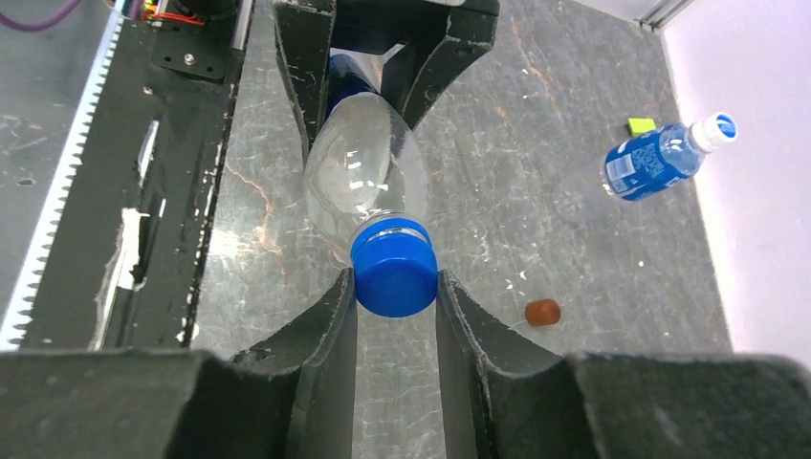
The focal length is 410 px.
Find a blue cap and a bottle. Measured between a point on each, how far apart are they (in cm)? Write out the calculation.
Blue cap: at (392, 257), depth ≈ 13.4 cm
Bottle: at (657, 160), depth ≈ 40.8 cm
Gap across the image ≈ 26.8 cm
Depth gap = 40.8 - 13.4 = 27.4 cm
Straight-line distance = √(gap across the image² + depth gap²) = √(26.8² + 27.4²) = 38.3 cm
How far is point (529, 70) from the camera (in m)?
0.616
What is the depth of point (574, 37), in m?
0.677
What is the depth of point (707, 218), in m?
0.655
